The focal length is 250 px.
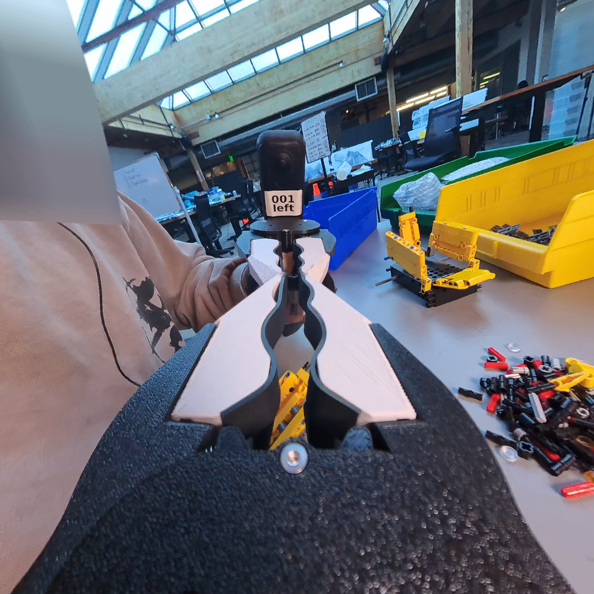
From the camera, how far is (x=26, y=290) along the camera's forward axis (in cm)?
18.7

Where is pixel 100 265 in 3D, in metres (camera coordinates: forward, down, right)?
(0.257, -0.032, -0.203)

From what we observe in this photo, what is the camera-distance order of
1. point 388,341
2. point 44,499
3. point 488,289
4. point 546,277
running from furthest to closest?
point 488,289
point 546,277
point 44,499
point 388,341

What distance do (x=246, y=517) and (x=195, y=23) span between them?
24.420ft

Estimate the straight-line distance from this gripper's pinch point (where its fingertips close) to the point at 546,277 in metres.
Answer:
0.298

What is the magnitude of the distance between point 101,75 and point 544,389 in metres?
7.381

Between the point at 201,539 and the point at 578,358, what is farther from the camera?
the point at 578,358

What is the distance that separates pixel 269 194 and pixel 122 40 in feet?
23.077

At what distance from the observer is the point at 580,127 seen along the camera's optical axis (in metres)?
4.037

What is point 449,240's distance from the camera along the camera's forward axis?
33.1 cm

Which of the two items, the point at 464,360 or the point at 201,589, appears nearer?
the point at 201,589

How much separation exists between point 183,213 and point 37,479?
3.251 meters

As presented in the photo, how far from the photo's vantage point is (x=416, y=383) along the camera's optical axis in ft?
0.236

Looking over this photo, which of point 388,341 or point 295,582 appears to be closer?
point 295,582

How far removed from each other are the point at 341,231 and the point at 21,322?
456 millimetres

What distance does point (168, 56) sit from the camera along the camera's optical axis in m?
4.107

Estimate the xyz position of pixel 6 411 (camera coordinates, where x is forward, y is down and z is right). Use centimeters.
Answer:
(15.1, 6.9, -17.6)

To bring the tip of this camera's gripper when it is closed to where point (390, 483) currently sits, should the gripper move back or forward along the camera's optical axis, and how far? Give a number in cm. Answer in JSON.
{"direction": "back", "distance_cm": 10.5}

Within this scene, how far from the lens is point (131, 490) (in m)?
0.050

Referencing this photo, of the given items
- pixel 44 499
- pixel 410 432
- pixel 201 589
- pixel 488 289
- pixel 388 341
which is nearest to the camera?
pixel 201 589

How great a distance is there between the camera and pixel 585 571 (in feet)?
0.366

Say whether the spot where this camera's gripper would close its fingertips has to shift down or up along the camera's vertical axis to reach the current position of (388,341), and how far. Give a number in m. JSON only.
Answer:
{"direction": "down", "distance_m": 0.030}

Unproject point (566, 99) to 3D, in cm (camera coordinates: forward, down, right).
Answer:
(407.0, -323.1, 440.9)

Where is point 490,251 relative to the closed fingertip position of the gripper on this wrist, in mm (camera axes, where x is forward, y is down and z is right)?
(165, -44, 247)

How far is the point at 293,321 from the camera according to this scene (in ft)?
0.864

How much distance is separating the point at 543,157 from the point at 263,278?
512mm

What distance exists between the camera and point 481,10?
4832 mm
